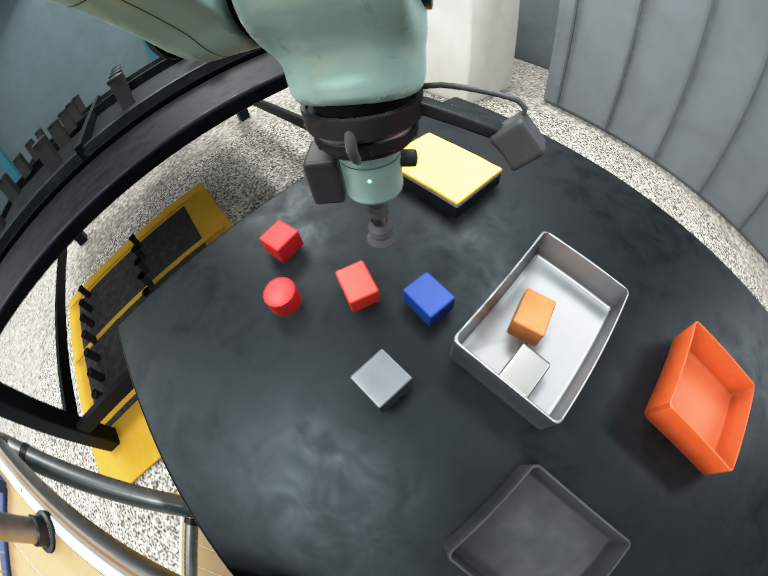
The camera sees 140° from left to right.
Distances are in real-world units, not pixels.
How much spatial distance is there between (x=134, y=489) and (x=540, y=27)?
4518 mm

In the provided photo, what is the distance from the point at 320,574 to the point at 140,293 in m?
1.873

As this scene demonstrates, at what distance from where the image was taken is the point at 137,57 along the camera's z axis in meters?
3.277

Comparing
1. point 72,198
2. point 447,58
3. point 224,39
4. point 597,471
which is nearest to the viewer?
point 224,39

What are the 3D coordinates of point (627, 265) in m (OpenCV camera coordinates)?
(0.373, -0.035, 0.383)

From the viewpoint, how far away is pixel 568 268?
0.372 meters

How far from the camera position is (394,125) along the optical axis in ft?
0.465

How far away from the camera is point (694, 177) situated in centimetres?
148.8

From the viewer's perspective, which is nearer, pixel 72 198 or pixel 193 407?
pixel 193 407

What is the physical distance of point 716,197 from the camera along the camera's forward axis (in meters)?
1.390

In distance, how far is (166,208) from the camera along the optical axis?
188.5 centimetres

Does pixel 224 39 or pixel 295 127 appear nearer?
pixel 224 39

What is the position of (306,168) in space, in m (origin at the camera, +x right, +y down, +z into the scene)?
(-0.048, -0.074, 0.181)

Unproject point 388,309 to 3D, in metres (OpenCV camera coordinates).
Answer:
(0.006, 0.026, 0.385)

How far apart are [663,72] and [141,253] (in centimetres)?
376.6

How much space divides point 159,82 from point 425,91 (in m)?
2.139

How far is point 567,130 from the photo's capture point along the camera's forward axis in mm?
1982

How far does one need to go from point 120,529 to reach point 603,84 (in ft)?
13.641

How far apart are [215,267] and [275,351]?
0.192m

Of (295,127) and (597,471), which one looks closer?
(597,471)

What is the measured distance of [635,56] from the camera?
1303 mm

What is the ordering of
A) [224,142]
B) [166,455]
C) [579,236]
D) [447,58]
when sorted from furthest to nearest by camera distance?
[224,142] > [447,58] > [579,236] > [166,455]

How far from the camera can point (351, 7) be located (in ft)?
0.281
